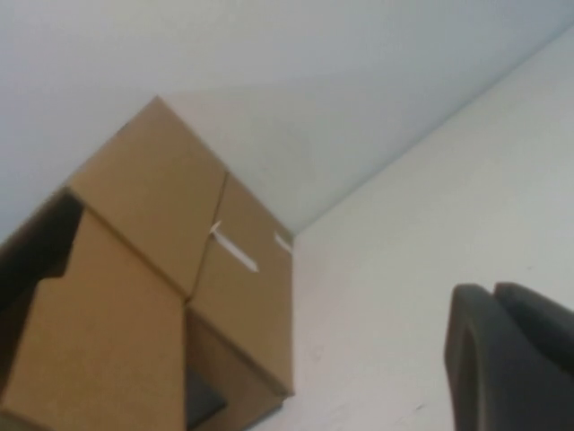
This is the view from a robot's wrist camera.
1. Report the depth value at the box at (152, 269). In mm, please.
The box at (152, 269) lies at roughly 487 millimeters from the camera.
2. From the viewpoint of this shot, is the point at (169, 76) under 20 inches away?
no
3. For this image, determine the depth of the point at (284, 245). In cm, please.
The point at (284, 245) lies at roughly 81 centimeters from the camera.
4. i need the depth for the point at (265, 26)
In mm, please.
The point at (265, 26) sits 732 millimeters from the camera.
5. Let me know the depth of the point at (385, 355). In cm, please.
From the lens, the point at (385, 355) is about 49 centimeters away.
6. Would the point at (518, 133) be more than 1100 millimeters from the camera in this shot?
no
